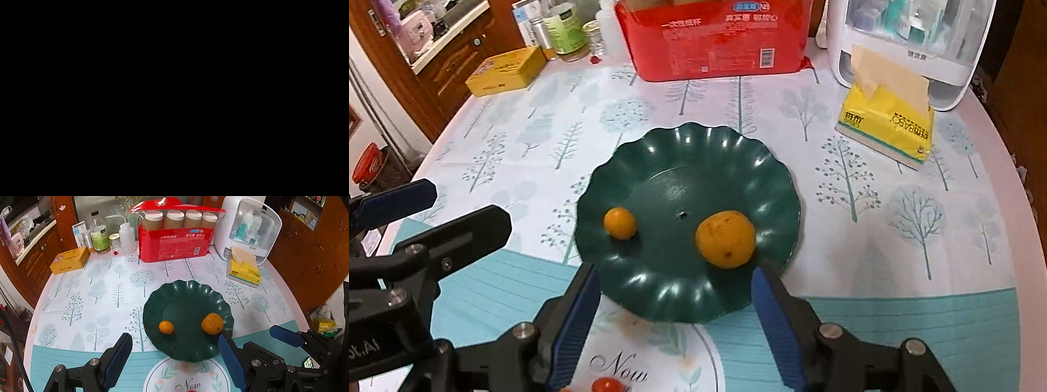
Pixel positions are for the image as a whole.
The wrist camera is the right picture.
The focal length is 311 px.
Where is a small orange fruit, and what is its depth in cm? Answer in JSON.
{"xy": [620, 224], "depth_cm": 31.1}
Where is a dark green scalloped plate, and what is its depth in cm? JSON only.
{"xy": [675, 154], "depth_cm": 37.9}
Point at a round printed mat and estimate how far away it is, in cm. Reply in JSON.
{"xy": [675, 367], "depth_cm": 25.0}
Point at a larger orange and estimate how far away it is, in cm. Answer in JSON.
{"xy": [726, 239], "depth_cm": 26.4}
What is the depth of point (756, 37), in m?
0.399
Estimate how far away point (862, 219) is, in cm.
30.1
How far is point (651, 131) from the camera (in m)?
0.385
